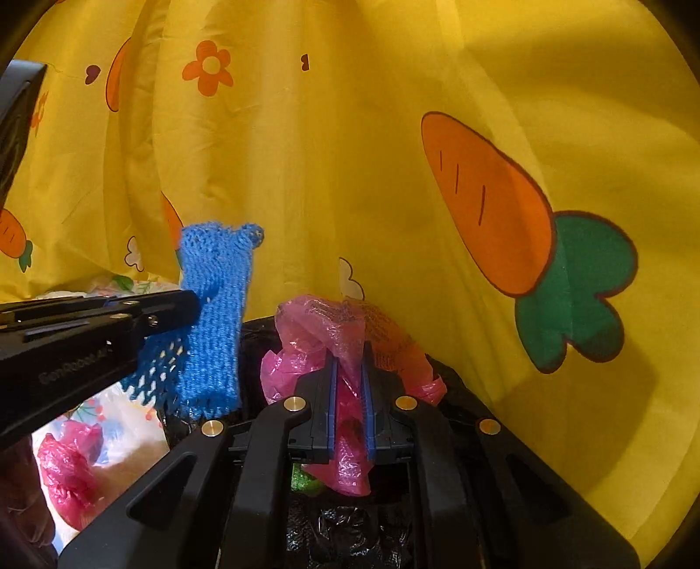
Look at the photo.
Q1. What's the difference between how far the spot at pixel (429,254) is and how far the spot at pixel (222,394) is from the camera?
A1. About 5.9 in.

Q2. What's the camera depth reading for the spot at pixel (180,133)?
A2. 9.9 in from the camera.

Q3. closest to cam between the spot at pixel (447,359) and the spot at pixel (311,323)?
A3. The closer one is the spot at pixel (311,323).

